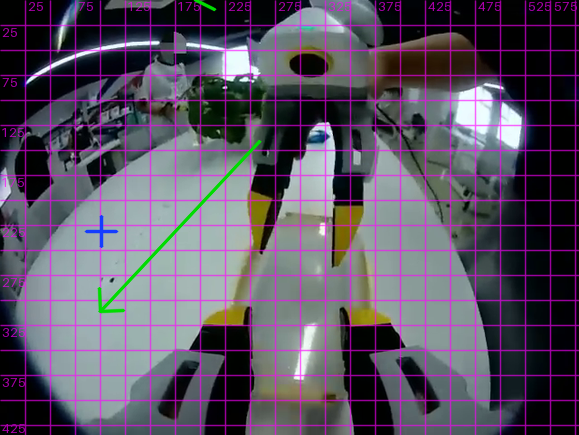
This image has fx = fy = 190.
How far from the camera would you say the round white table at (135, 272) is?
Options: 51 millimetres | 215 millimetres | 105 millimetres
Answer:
215 millimetres
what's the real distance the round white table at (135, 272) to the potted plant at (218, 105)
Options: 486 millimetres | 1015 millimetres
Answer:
486 millimetres
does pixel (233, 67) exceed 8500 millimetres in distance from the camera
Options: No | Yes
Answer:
No
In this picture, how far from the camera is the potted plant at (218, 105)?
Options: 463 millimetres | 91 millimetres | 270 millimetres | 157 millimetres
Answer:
463 millimetres
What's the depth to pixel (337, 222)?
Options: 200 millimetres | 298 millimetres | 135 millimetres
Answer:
135 millimetres
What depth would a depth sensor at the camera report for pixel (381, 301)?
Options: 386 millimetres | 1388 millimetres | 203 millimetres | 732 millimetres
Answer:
203 millimetres
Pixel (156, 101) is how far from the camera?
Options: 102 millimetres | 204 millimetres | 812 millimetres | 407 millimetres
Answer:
812 millimetres
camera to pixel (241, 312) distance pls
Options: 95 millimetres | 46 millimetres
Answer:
95 millimetres
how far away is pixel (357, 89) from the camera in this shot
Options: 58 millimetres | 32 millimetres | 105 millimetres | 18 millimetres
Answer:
105 millimetres
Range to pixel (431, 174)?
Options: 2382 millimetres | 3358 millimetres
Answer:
2382 millimetres
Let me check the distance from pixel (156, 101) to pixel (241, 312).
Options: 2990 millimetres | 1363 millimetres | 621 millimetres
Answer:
1363 millimetres
